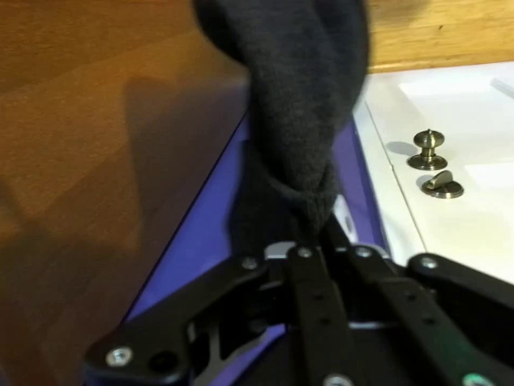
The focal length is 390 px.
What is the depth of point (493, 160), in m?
0.73
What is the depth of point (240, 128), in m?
1.09
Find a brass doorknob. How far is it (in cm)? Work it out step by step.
Location: (426, 161)
Edge pixels: (427, 130), (427, 170)
Apparent span = 170 - 130 = 40 px
Real span ≈ 7.3 cm
Depth = focal length × real span / apparent span = 390 × 7.3 / 40 = 71.2 cm
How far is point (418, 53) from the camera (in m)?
1.46
